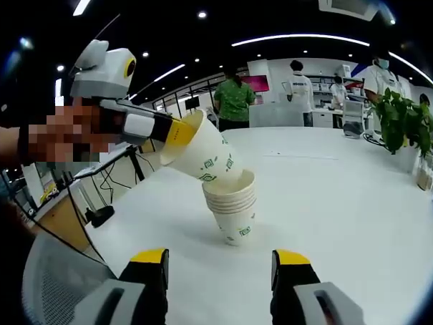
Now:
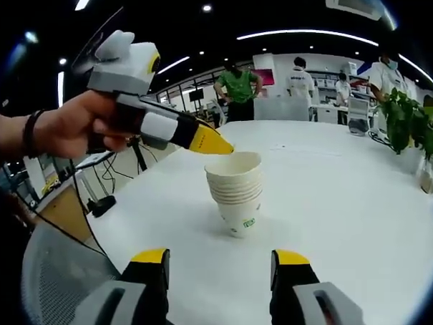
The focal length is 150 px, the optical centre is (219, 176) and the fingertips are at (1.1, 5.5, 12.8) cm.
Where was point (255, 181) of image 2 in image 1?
[249, 190]
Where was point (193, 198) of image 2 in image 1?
[190, 208]
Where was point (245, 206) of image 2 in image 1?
[240, 215]
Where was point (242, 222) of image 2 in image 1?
[238, 230]
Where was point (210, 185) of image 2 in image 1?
[205, 196]
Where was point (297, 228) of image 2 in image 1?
[292, 234]
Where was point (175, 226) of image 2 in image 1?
[173, 235]
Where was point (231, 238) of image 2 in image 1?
[228, 246]
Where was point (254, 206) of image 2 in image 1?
[249, 215]
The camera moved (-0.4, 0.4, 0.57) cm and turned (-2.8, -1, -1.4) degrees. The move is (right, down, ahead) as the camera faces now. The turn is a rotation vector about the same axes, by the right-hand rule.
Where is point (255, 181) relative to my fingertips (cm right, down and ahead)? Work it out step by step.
In image 1: (249, 190)
Lens distortion: small
With the camera's turn undone = (249, 190) rotated by (2.8, 1, 1.4) degrees = (251, 183)
Shift in x = 251 - 255 = -4 px, too small to triangulate
Depth by eye ~ 18.2 cm
Right of the camera ~ 4.5 cm
Down from the camera ~ 0.5 cm
Offset = (right, down, depth) - fingertips = (4.5, 0.5, 18.2) - (1.1, 5.5, 12.8) = (3.4, -5.0, 5.4) cm
Would the fingertips close on that exact spot? no
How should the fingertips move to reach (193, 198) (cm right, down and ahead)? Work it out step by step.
In image 1: (190, 208)
Lens distortion: small
With the camera's turn undone = (190, 208) rotated by (2.8, 1, 1.4) degrees = (192, 200)
Shift in y = 200 - 198 = 2 px, too small to triangulate
Depth by eye ~ 35.3 cm
Right of the camera = (x - centre x) * depth / focal length = (193 - 219) * 35.3 / 150 = -6.1 cm
Down from the camera = (y - centre y) * depth / focal length = (198 - 176) * 35.3 / 150 = 5.2 cm
Offset = (right, down, depth) - fingertips = (-6.1, 5.2, 35.3) - (1.1, 5.5, 12.8) = (-7.2, -0.3, 22.5) cm
Would the fingertips close on that exact spot? no
